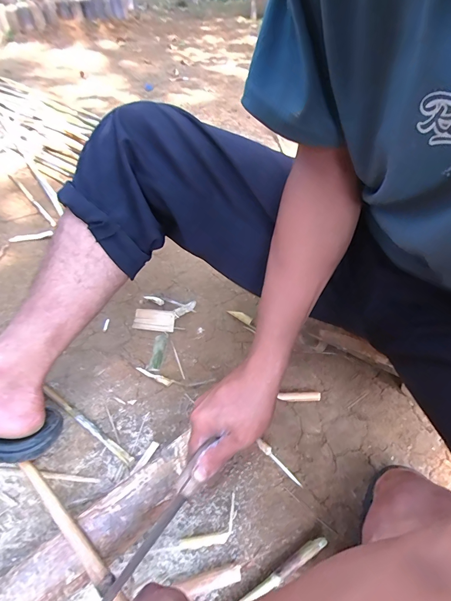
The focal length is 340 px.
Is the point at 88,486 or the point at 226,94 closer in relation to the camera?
the point at 88,486

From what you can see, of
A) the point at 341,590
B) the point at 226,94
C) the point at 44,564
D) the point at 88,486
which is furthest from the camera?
the point at 226,94

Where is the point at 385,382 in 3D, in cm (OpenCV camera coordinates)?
(27.5, 14.1, 57.7)

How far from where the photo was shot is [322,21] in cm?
23.2

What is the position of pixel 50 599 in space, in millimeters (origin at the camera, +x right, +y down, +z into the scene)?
(-184, 315, 353)

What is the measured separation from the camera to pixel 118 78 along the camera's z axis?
2.05 m

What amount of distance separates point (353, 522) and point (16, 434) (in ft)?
1.49

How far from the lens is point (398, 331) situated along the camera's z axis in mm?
354

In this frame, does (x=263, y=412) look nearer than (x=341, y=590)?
No

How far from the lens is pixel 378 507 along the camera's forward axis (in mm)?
382

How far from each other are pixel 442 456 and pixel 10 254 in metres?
1.00

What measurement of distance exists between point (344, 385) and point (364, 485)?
16.3cm

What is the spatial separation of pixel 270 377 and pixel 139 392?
0.32m

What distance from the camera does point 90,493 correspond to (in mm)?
464

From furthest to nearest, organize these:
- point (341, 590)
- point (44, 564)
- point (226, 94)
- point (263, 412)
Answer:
1. point (226, 94)
2. point (44, 564)
3. point (263, 412)
4. point (341, 590)

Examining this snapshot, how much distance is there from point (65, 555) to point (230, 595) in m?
0.19

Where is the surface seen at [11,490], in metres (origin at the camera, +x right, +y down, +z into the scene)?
(-0.300, 0.266, 0.469)

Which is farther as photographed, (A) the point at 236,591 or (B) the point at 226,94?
(B) the point at 226,94

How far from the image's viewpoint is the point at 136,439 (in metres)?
0.52

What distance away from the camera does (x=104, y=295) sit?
0.49 metres

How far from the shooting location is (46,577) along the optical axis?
0.35 m

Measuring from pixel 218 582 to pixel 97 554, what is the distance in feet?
0.47

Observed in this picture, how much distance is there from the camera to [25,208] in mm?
1028
